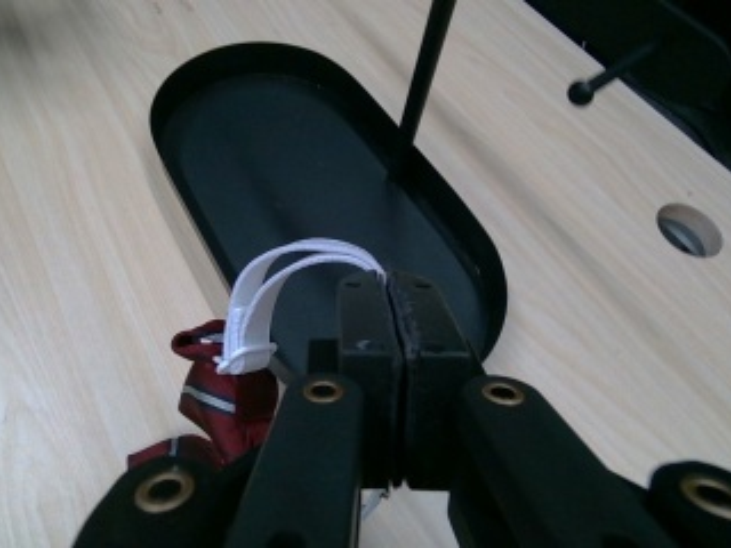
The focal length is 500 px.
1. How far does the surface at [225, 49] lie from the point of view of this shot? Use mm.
366 millimetres
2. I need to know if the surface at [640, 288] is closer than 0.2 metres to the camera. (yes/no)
No
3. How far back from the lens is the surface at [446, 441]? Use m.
0.079 metres
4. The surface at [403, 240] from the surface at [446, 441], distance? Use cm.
26.1 centimetres
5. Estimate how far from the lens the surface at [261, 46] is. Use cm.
37.4 centimetres
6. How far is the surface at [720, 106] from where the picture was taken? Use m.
1.428 metres
